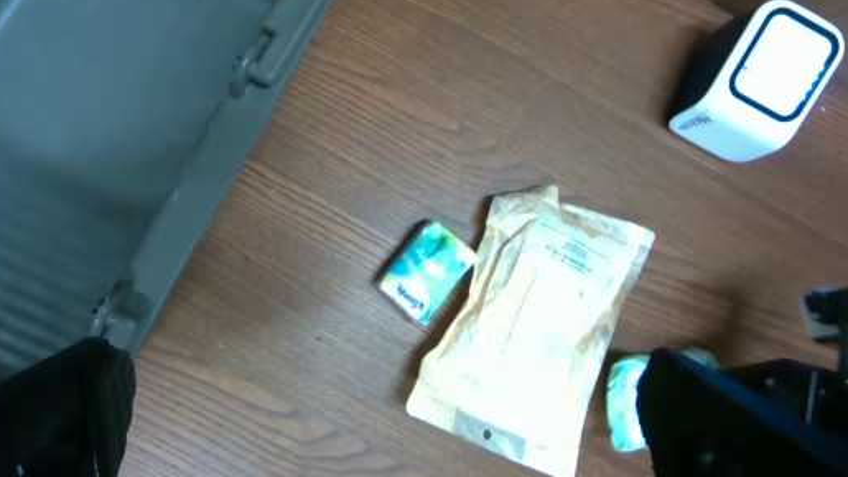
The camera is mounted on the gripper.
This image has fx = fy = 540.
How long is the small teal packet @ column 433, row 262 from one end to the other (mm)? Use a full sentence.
Measured along its longest side, the small teal packet @ column 433, row 262 is about 73 mm.
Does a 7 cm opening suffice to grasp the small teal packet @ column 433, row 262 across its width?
Yes.
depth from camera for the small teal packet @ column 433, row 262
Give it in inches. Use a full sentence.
Relative to the camera, the small teal packet @ column 433, row 262 sits at a depth of 17.3 in.
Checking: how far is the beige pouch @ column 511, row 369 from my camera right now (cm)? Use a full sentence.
The beige pouch @ column 511, row 369 lies at roughly 43.6 cm from the camera.
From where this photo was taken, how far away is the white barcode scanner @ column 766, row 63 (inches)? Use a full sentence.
Along the camera's viewing axis, the white barcode scanner @ column 766, row 63 is 18.1 in out.
